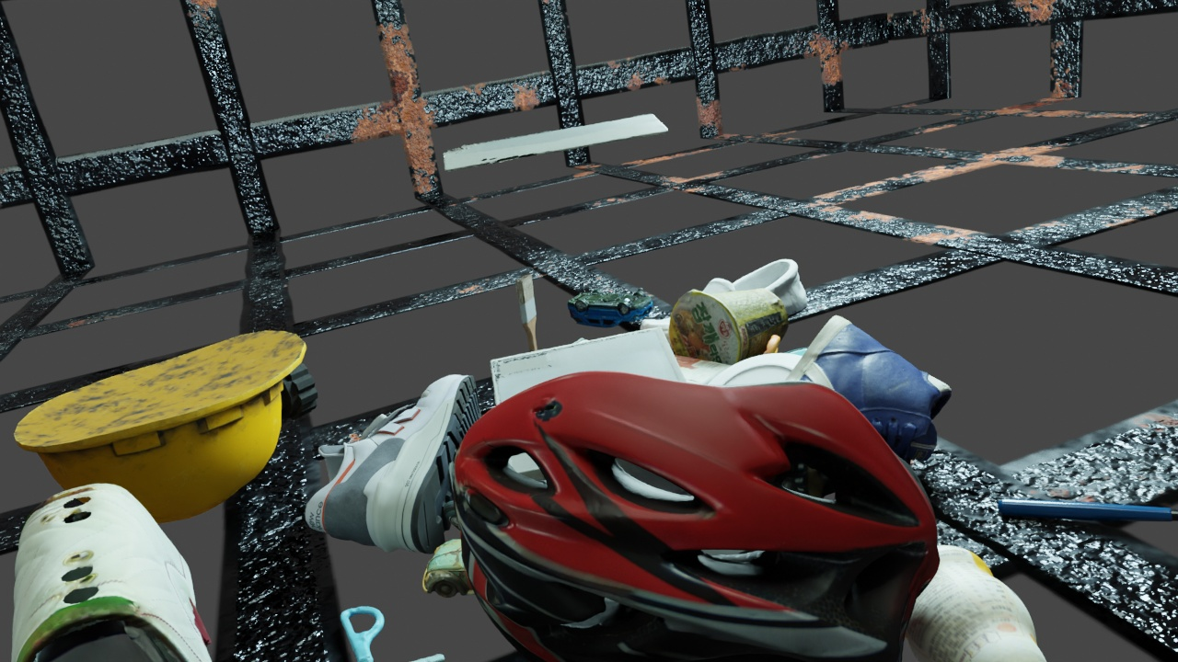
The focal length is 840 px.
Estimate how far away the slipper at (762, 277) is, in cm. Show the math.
Edge pixels: (641, 322), (806, 305)
Physical span across the line of sight ≈ 20.6 cm
Span in pixels = √((806 - 641)² + (322 - 305)²) = 166 px
Depth = focal length · physical span / span in pixels = 840 · 20.6 / 166 = 104.2 cm
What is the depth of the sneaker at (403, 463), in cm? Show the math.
Edge pixels: (445, 376), (393, 551)
Physical span across the line of sight ≈ 16.3 cm
Span in pixels = √((445 - 393)² + (551 - 376)²) = 183 px
Depth = focal length · physical span / span in pixels = 840 · 16.3 / 183 = 74.8 cm
